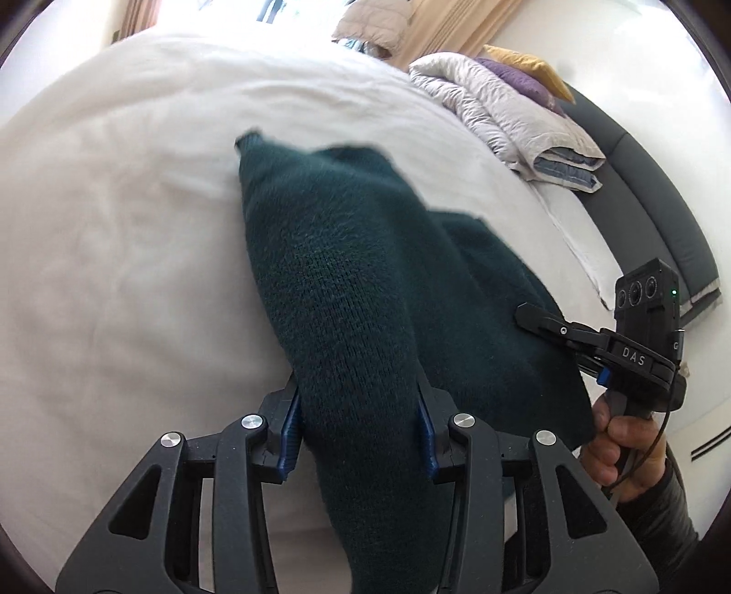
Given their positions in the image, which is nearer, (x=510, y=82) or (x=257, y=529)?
(x=257, y=529)

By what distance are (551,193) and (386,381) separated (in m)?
1.242

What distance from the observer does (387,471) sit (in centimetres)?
9.2

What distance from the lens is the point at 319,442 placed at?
0.096 m

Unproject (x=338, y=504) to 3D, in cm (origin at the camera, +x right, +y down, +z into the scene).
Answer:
(-0.8, 8.1, 9.0)

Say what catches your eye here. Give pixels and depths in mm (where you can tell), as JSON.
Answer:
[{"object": "folded grey-white quilt", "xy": [502, 119], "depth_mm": 877}, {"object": "dark padded headboard", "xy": [658, 201]}, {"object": "dark green knitted garment", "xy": [357, 283]}, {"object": "white bed", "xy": [114, 228]}]

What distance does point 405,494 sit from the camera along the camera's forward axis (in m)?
0.091

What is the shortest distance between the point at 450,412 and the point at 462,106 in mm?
1347

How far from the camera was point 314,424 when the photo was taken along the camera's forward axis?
3.79 inches

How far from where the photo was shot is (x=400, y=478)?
0.300ft

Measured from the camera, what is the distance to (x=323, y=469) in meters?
0.097

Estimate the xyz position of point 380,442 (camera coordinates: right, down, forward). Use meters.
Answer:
(0.008, 0.052, 0.092)

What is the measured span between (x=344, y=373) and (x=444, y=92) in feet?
4.677

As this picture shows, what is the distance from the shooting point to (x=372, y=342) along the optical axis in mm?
104

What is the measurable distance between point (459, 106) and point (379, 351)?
1.338m

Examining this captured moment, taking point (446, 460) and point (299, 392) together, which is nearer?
point (446, 460)

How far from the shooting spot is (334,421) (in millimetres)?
95

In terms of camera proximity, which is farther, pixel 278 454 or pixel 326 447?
pixel 326 447
